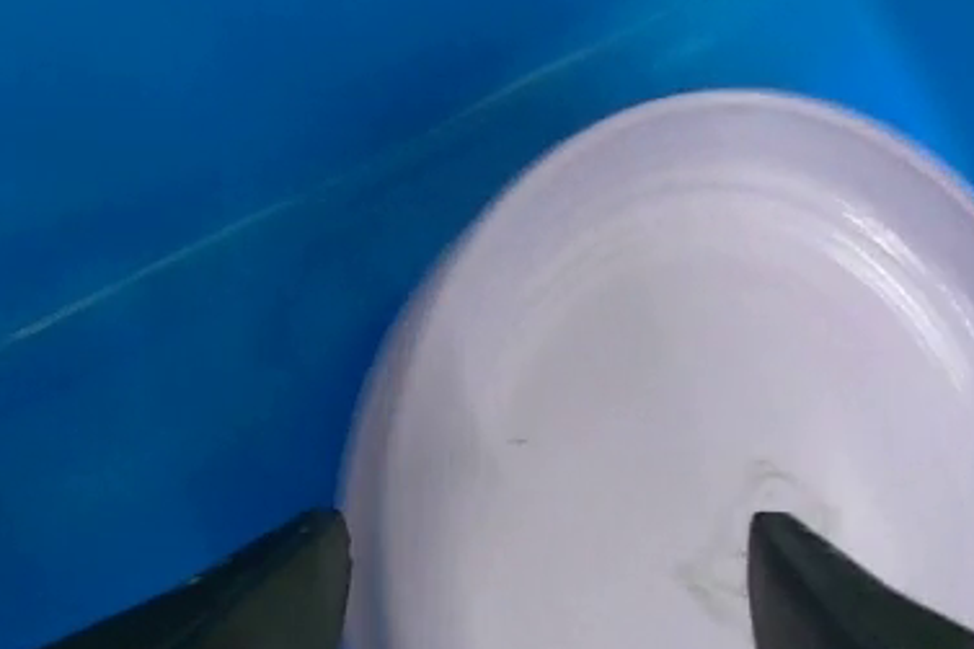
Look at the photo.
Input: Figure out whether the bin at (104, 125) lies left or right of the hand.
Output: Easy: left.
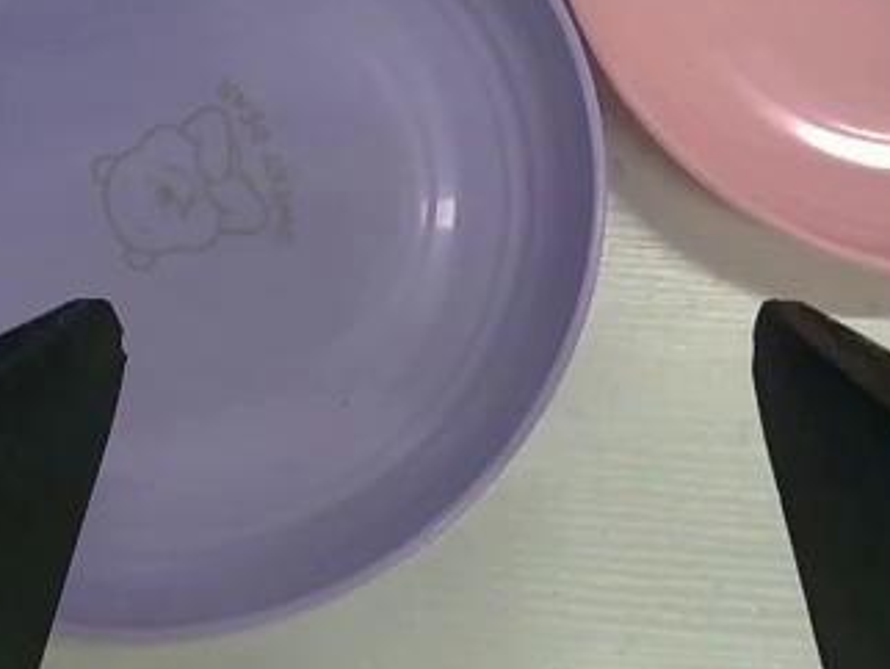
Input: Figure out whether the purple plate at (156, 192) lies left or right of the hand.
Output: Easy: left.
